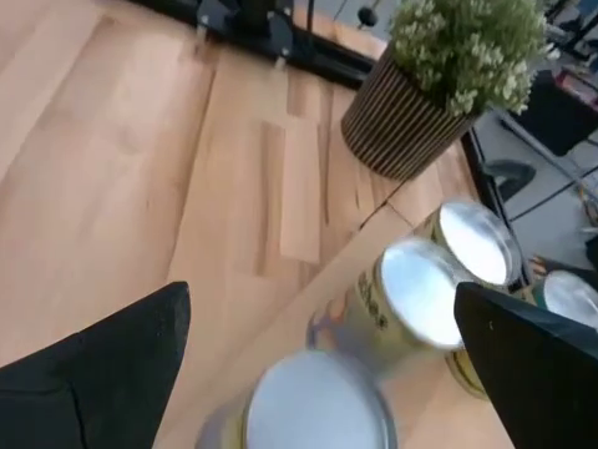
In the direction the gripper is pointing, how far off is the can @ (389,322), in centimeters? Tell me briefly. About 8.8 cm.
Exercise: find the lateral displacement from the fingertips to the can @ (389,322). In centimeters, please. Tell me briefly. That's 4.2 cm to the right.
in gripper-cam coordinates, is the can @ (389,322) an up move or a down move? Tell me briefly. Down, toward the can @ (389,322).
